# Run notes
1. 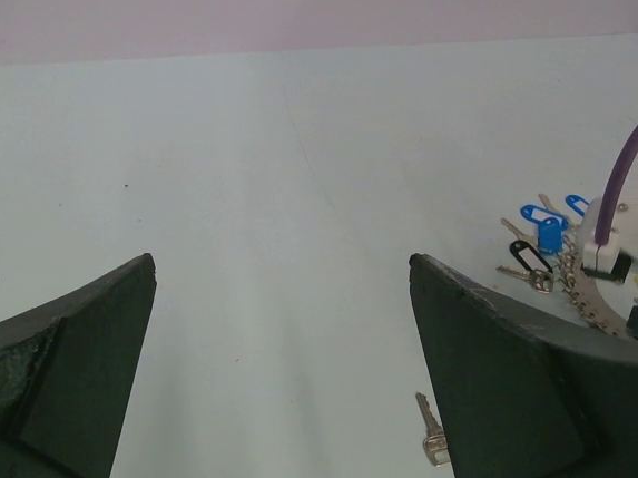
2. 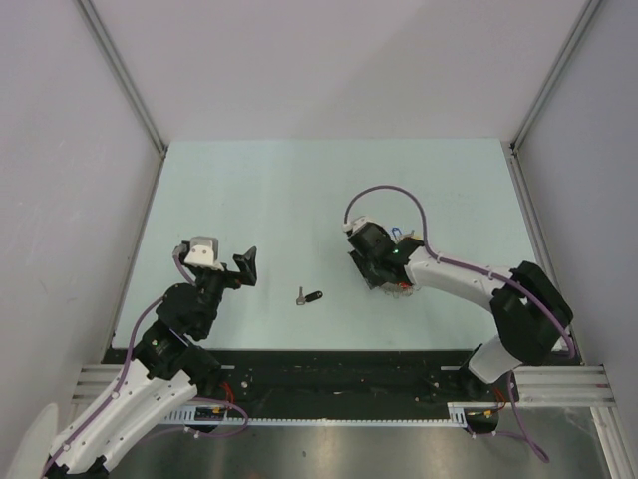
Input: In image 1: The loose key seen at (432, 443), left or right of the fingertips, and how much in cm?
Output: right 11.3 cm
